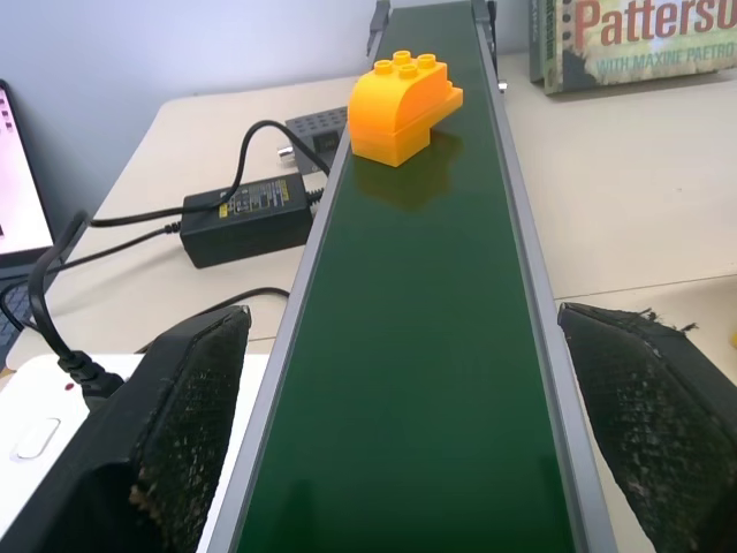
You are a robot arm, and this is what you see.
how far between the block and the belt
130mm
I'm about to grab the block. How wide is it?
65mm
Of the block and the belt, which is a longer way from the camera?
The block
